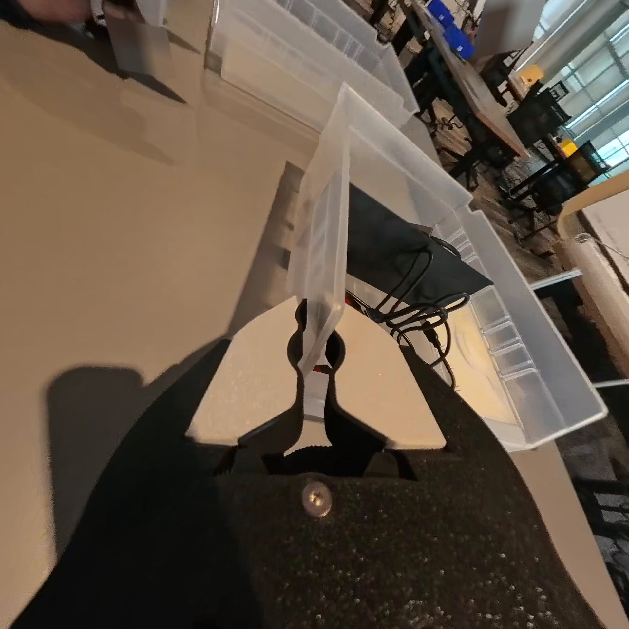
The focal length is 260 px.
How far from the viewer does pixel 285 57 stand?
0.338m

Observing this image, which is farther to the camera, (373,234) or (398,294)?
(398,294)

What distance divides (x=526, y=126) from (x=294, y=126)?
3.729 meters

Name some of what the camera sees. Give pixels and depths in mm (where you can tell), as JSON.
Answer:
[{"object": "usb cables", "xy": [422, 313]}, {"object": "long frosted bin", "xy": [544, 343], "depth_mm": 218}]

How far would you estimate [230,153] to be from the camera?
1.015 feet

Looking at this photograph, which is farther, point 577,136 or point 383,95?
point 577,136

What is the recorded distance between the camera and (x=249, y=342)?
9.4 cm

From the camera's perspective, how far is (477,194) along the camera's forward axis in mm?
3415

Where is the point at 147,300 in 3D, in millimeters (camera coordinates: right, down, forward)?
(-127, -11, 200)

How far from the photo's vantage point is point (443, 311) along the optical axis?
242 mm

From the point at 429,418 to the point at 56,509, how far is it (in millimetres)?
192

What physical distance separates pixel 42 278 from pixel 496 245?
0.395m

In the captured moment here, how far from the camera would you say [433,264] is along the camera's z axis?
9.81 inches

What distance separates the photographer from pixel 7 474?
0.133 meters

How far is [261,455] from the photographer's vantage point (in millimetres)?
70

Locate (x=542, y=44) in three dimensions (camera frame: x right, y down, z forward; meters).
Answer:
(4.146, -4.901, 4.794)

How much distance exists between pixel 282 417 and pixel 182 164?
11.63 inches

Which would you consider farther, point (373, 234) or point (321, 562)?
point (373, 234)
